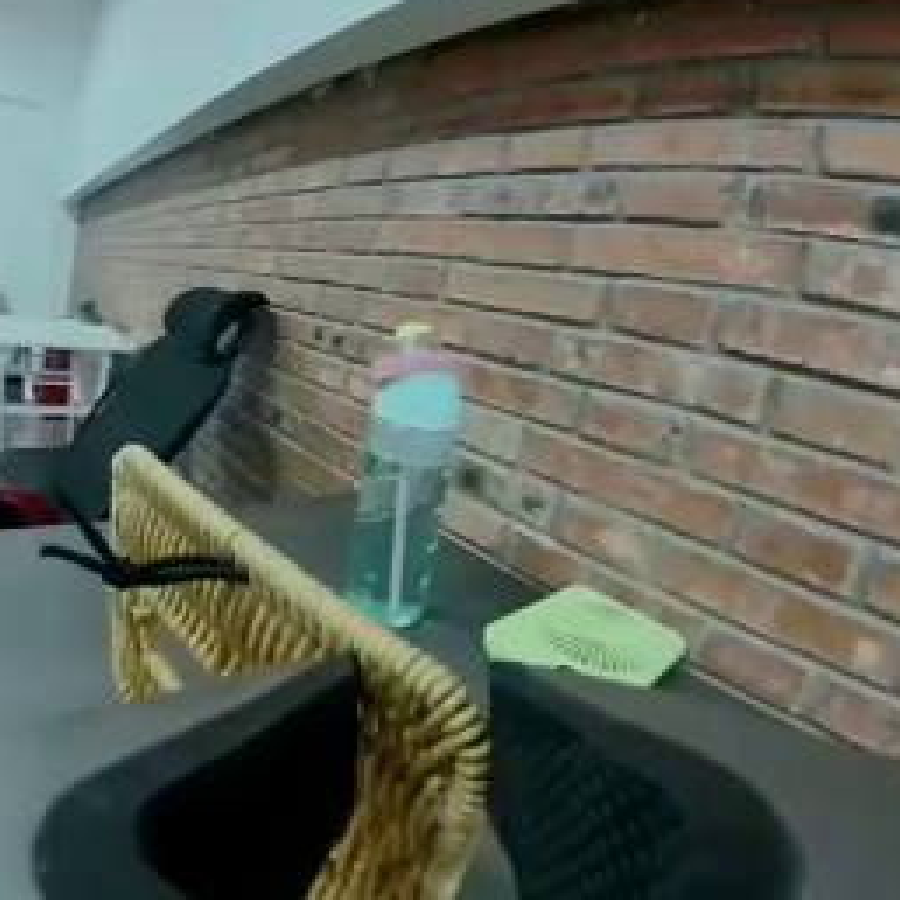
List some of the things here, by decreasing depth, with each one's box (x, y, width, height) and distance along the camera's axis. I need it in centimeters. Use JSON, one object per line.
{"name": "green plastic tray", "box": [483, 585, 203, 101], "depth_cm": 46.2}
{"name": "teal water bottle", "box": [347, 322, 115, 305], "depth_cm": 43.5}

